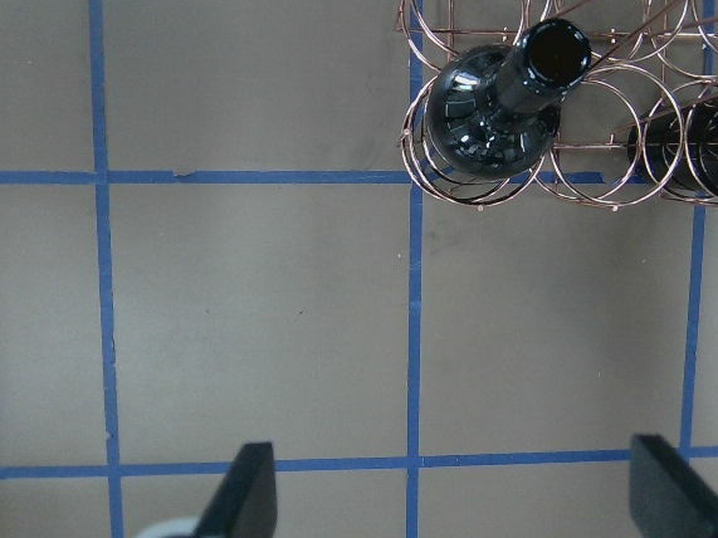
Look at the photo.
quick check: the bottle at [493, 101] left or right of the tool tip
right

Teleop check — nudging the hand 3 inches forward, would it still be short of the bottle at [493, 101]? (Y/N)
Y

Find the gripper-frame vertical offset from the pointing axis to the bottle at [493, 101]. (in inches) Write numbers in words.
up four inches

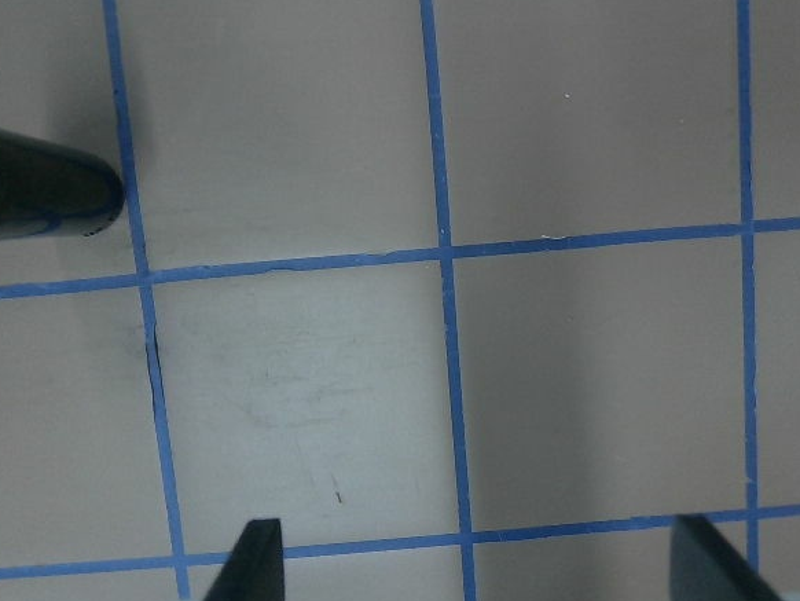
quick check: the bottle left or right of the tool tip
left

Teleop check — nudging the hand 20 inches forward, would it still be short of the bottle? (Y/N)
N

Find the gripper-frame vertical offset from the pointing axis to the bottle. (in inches) Write numbers in words.
up four inches

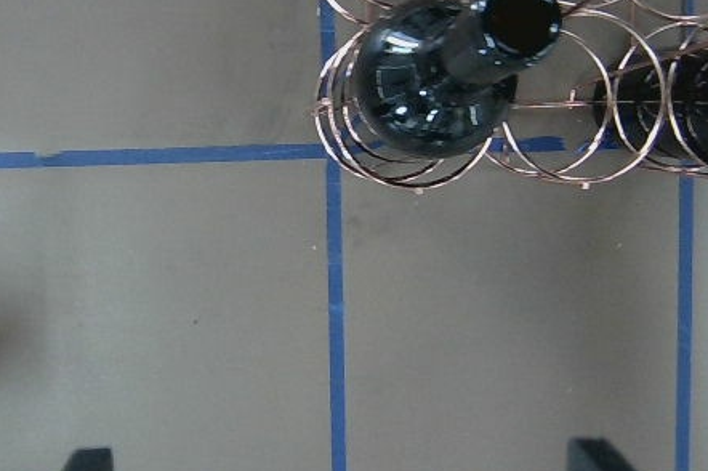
quick check: the bottle at [439, 61] left or right of the tool tip
right

Teleop check — nudging the hand 9 inches forward, would it still be short of the bottle at [439, 61]? (Y/N)
N

Find the gripper-frame vertical offset from the pointing axis to the bottle at [439, 61]. (in inches) Write numbers in words.
up four inches

